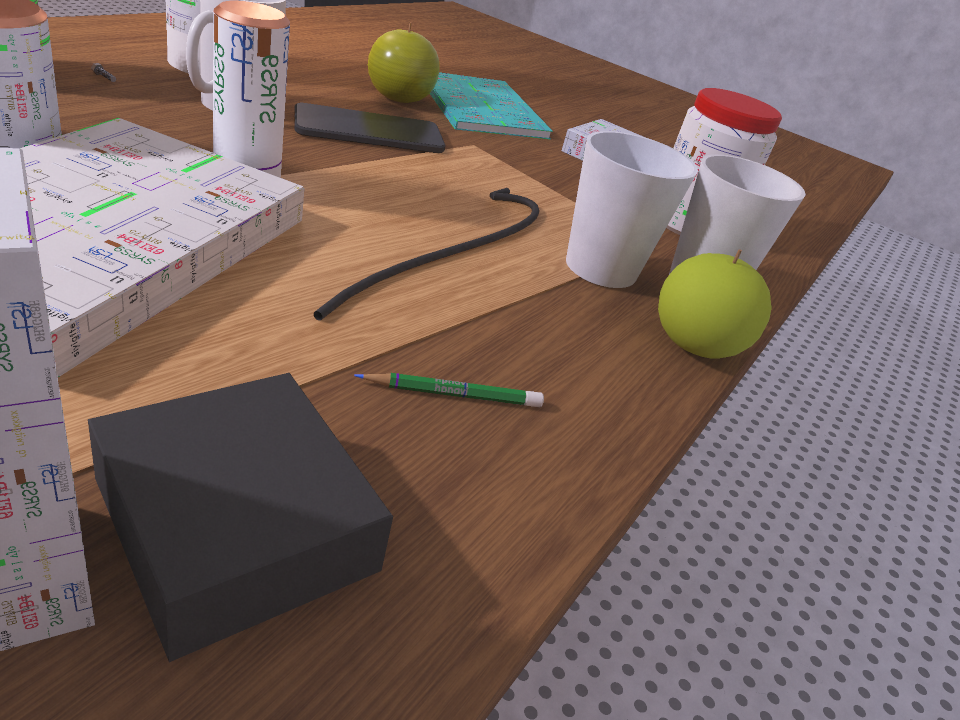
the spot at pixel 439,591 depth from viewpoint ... 0.330 m
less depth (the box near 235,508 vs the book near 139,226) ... the box
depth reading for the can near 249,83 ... 0.534 m
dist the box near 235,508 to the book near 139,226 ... 0.250 m
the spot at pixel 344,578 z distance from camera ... 0.316 m
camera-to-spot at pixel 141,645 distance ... 0.281 m
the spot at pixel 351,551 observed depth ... 0.306 m
